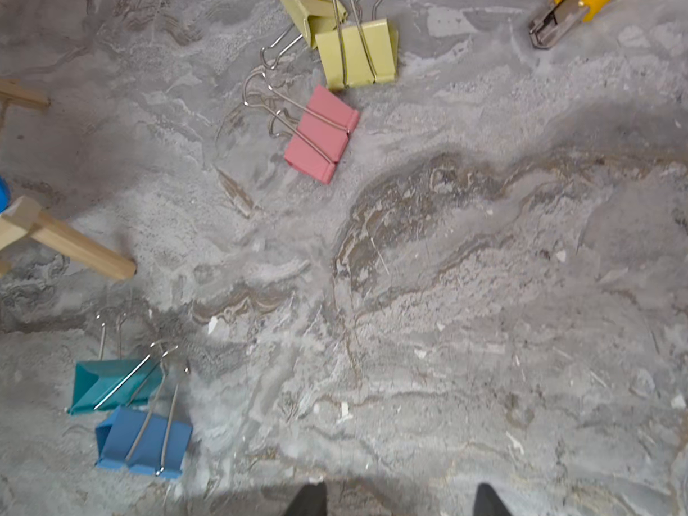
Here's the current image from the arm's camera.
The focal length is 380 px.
Seen from the wrist camera, if the arm fetches the pink clip at pixel <329, 136> and brings it back to the gripper's starting point, is the trip out a move to the left?
A: no
B: yes
Answer:
B
Which of the yellow clip at pixel <381, 36> or the pink clip at pixel <329, 136> sits with a smaller gap to the image's lower border?
A: the pink clip
B: the yellow clip
Answer:
A
